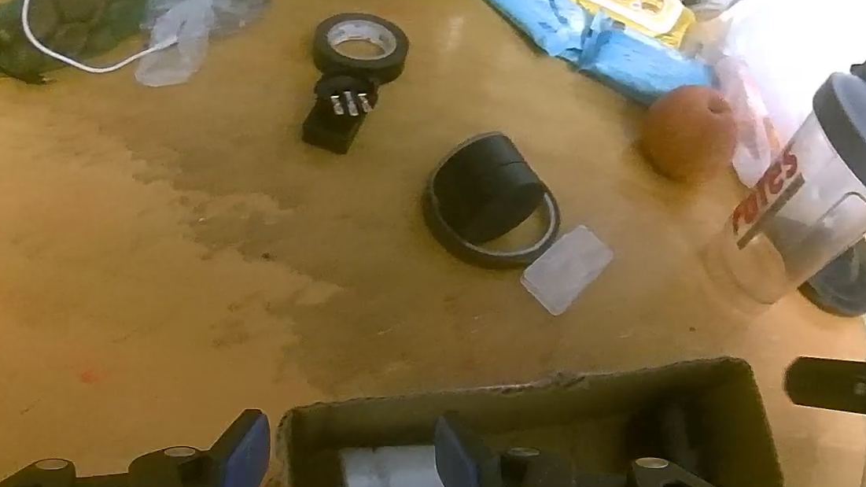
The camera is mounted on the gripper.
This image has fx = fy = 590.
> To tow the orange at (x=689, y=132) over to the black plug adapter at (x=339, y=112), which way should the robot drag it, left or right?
left
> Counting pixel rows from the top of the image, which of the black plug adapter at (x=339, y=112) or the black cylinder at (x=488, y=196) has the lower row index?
the black plug adapter
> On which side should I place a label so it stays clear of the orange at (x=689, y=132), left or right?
left
